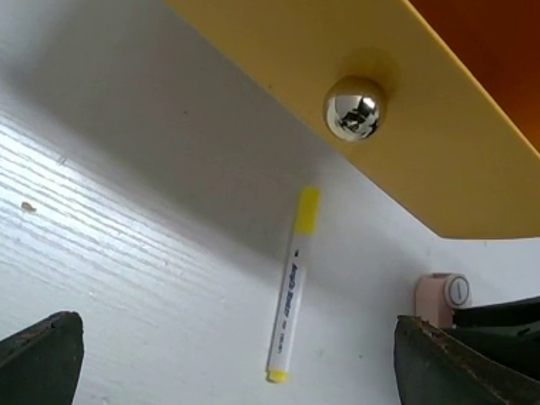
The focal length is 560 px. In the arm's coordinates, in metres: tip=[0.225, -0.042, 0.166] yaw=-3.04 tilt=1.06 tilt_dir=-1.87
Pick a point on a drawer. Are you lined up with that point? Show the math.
Drawer: pixel (452, 14)
Where the gripper would land if lowered vertically: (66, 308)
Gap right in the picture ≈ 0.161 m
Gap up in the picture ≈ 0.151 m
Picture right, in the arm's axes = (cos(yaw), sin(yaw)) = (cos(-3.04), sin(-3.04)) = (-0.995, -0.101)
Picture up, in the arm's axes = (-sin(yaw), cos(yaw)) = (0.101, -0.995)
Move = gap right * picture right + gap up * picture up = 0.161 * (-0.995, -0.101) + 0.151 * (0.101, -0.995) = (-0.145, -0.167) m
Target = tip + move = (0.225, -0.042) + (-0.145, -0.167) = (0.080, -0.209) m
Distance to move = sqrt((-0.145)^2 + (-0.167)^2) = 0.221 m
Lined up (within 0.02 m)? 0.221 >= 0.02, so no
